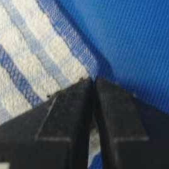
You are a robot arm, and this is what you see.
> What's the camera depth reading for point 163,54, in centimeters?
About 15.0 centimetres
> Is the gap between the camera and point 142,27 smaller than 30 centimetres?
Yes
> What depth does the camera see point 159,93 at, in centimeters?
About 14.9 centimetres
> the depth at point 154,41, in centimeters?
About 15.1 centimetres
> How far does point 123,9 lie from the point of view of this shot, in centimeters?
About 15.2 centimetres
> What is the distance between point 123,9 and point 50,53, measured point to point, in centimeters?
About 3.2 centimetres
> Taking 7.4 centimetres as the threshold, is point 50,53 beyond it from the camera?
Yes
